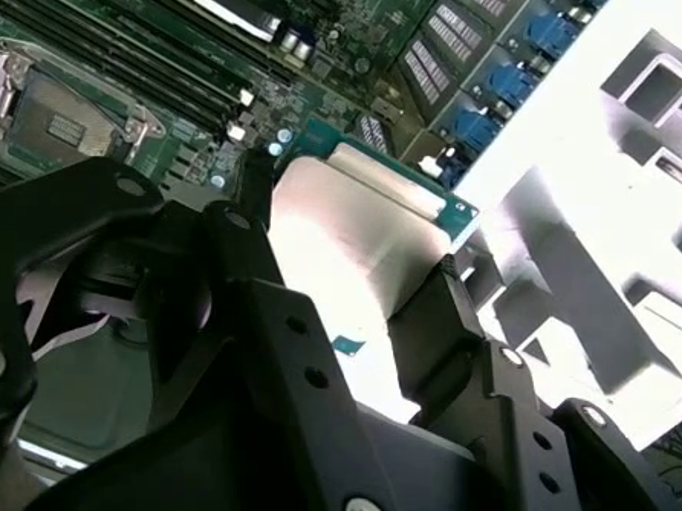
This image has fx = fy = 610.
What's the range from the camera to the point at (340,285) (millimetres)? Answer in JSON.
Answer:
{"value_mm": 149}
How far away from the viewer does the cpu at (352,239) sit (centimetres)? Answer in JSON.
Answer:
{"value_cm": 14.8}
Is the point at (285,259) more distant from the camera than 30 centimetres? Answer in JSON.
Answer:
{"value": false}
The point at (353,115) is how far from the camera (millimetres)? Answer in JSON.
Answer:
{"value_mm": 352}
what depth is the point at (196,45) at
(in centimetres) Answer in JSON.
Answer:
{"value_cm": 32.5}
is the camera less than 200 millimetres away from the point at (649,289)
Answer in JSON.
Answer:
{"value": false}
